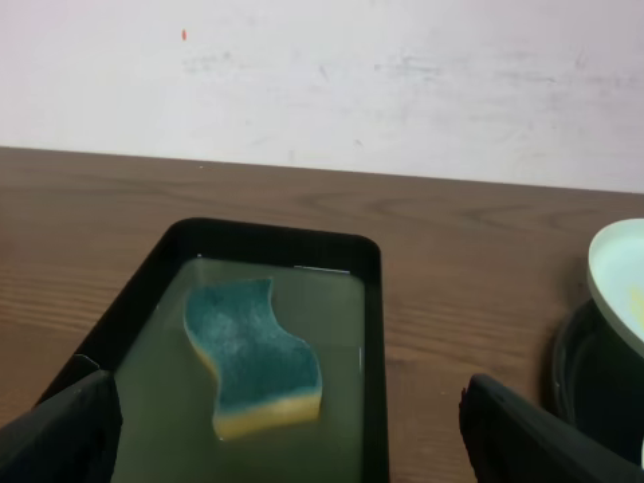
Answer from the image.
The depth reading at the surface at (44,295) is 34.9 cm.
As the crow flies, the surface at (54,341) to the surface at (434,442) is 27.3 cm.
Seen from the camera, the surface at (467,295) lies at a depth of 39.5 cm.
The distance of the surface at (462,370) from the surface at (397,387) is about 5.2 cm.
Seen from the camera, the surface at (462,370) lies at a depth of 32.0 cm.
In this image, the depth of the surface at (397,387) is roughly 30.2 cm.
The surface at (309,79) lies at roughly 53.0 cm from the camera.
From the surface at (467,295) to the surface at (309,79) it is 31.5 cm.
